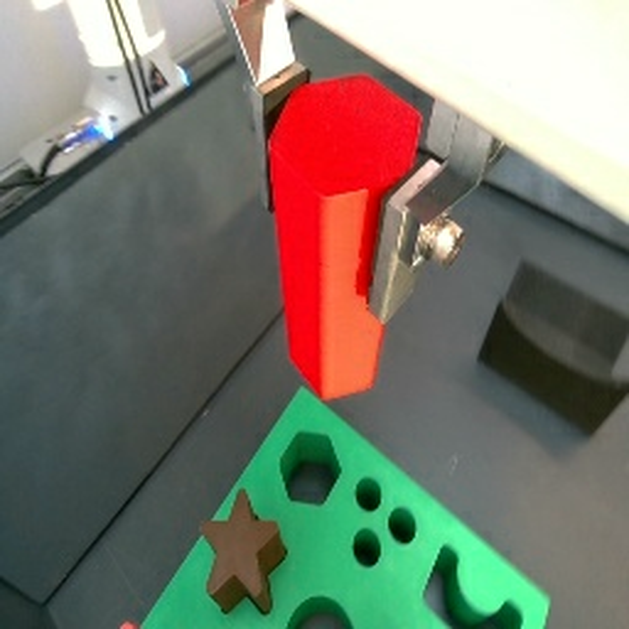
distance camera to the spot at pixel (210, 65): 35.4 in
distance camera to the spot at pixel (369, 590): 11.2 in
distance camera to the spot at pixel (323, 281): 5.1 in
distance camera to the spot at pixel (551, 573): 12.8 in
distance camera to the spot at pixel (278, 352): 17.8 in
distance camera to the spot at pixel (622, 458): 14.5 in
